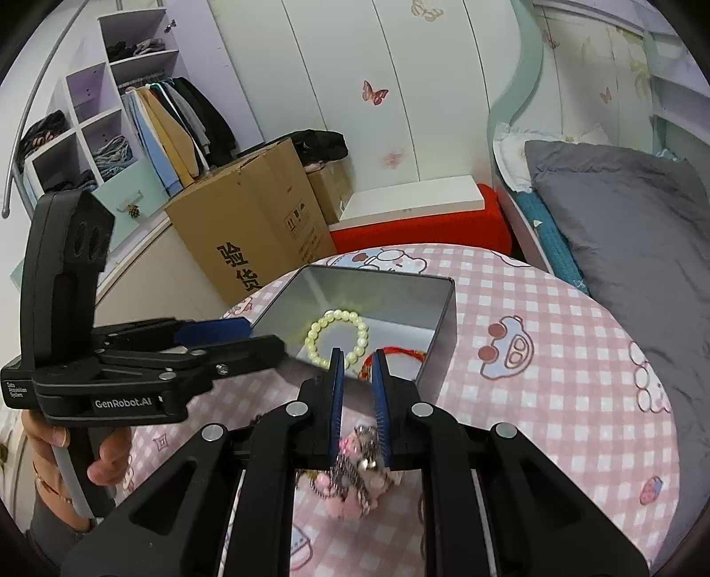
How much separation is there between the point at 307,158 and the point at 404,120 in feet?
1.620

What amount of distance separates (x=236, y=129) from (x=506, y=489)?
1538 millimetres

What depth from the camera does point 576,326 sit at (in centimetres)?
18.5

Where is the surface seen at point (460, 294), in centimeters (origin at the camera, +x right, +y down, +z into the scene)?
(10.6, 0.5, 25.7)

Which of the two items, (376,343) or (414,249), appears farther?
(414,249)

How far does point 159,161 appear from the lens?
81.1 centimetres

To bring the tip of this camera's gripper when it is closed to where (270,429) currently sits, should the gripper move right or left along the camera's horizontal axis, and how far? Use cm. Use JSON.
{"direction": "left", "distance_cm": 2.4}

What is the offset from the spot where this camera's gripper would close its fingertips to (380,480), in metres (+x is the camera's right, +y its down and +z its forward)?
(0.017, 0.093, 0.023)

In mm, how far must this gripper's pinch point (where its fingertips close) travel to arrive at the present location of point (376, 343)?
118

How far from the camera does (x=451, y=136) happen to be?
42.74 inches

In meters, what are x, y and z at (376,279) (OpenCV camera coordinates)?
(0.019, -0.009, 0.224)

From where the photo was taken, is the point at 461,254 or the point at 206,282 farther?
the point at 206,282

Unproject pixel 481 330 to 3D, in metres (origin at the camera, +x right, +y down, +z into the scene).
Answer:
(0.113, 0.036, 0.222)

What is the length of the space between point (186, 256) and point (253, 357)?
101.8cm

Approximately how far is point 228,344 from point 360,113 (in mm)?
1299

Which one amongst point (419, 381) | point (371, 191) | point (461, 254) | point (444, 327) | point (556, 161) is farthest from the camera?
point (371, 191)

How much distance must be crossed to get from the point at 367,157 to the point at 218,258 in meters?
0.852

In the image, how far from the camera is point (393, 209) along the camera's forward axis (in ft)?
3.654

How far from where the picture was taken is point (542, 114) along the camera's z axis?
2.794 ft

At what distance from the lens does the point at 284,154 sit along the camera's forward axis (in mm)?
845

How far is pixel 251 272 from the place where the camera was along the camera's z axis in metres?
0.933

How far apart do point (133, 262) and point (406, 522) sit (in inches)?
39.82

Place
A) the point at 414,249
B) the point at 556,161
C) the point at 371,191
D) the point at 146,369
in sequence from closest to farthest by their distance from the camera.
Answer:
the point at 146,369 → the point at 414,249 → the point at 556,161 → the point at 371,191

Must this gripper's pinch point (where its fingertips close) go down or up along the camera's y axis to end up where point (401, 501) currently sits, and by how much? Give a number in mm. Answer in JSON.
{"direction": "down", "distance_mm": 103}

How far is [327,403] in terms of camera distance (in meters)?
0.083

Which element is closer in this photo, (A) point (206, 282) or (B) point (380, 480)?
(B) point (380, 480)

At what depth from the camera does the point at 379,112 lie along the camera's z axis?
1082mm
